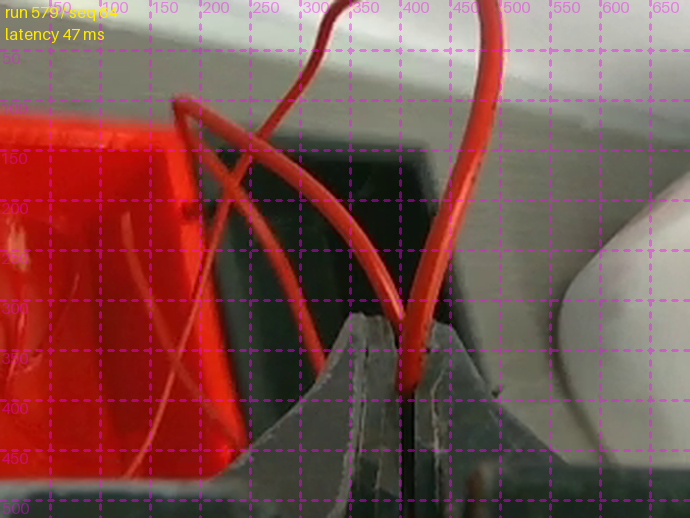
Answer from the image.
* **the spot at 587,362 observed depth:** 19 inches
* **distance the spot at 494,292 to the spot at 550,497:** 19 inches
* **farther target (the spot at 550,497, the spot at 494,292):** the spot at 494,292
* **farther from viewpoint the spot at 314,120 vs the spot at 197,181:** the spot at 314,120
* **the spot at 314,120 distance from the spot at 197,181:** 6 inches
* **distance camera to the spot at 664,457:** 18 inches
